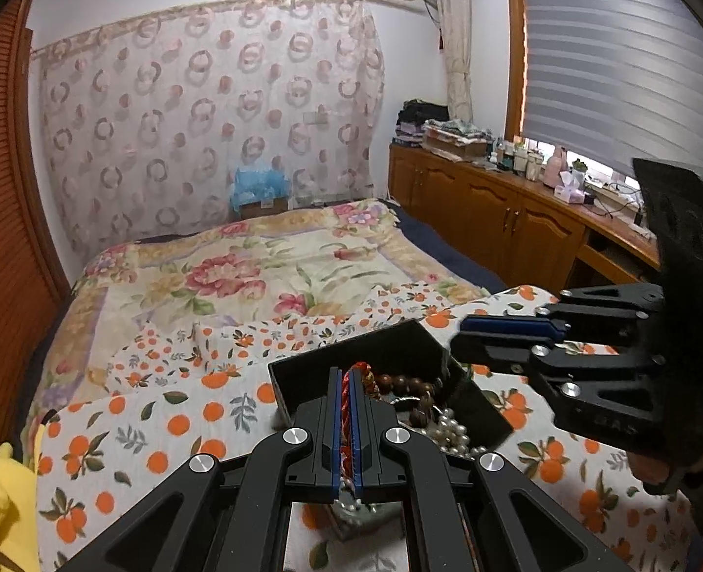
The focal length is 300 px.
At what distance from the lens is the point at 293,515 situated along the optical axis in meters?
0.160

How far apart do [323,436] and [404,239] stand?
3.788 ft

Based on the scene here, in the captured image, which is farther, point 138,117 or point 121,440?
point 138,117

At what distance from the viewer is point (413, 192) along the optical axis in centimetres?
202.5

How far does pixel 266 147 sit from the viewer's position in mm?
1747

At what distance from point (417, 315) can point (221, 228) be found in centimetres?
91.8

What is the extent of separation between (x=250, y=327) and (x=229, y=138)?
57.50 inches

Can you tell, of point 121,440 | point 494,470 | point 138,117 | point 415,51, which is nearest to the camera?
point 494,470

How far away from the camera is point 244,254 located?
3.474ft

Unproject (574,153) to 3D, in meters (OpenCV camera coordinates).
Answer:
(1.267, -0.769, 1.238)

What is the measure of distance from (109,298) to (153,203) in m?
1.077

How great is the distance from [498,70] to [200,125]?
1924 mm

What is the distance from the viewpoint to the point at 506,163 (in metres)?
1.544

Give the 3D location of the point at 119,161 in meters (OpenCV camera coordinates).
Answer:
(-1.394, -0.779, 1.304)

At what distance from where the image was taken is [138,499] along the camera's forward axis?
0.468 feet

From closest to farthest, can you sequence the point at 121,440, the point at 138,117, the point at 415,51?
the point at 121,440
the point at 138,117
the point at 415,51

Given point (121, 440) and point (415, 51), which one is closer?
point (121, 440)

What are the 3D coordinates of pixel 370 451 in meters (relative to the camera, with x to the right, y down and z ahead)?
(0.005, 0.046, 0.075)

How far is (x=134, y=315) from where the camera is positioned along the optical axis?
0.733m

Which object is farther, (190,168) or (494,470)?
(190,168)

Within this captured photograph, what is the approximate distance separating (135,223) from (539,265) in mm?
2326

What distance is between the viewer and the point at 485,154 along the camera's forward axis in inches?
63.31

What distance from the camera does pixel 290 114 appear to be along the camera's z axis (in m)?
1.685
